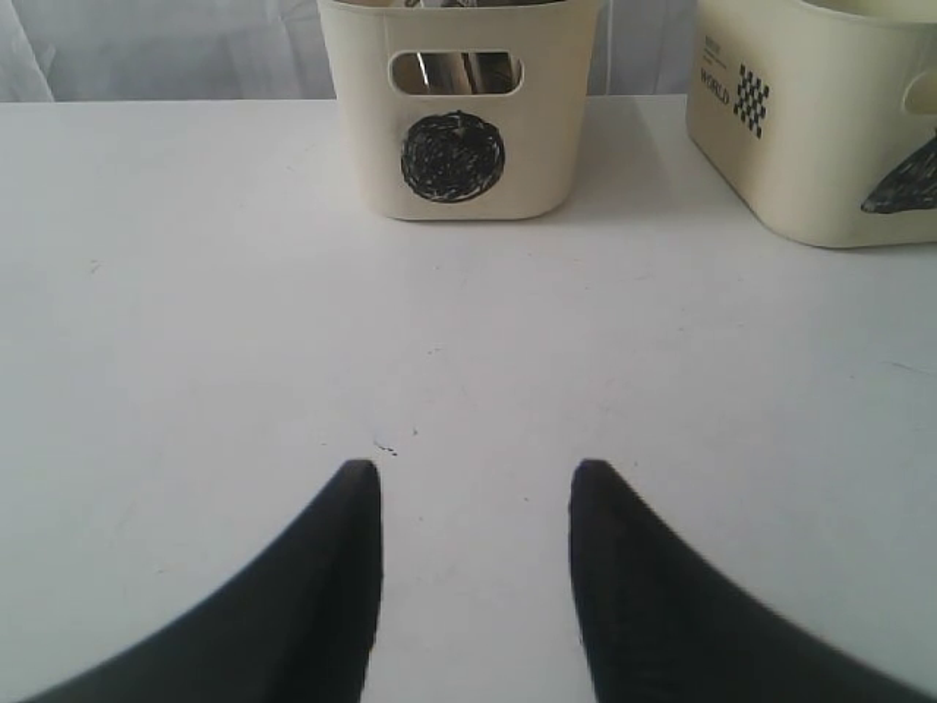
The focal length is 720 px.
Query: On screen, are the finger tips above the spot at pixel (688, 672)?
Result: Yes.
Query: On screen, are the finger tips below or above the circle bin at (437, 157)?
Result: The finger tips appear below the circle bin at (437, 157) in the image.
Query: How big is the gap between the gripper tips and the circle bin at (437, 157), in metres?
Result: I'd put it at 0.367 metres.
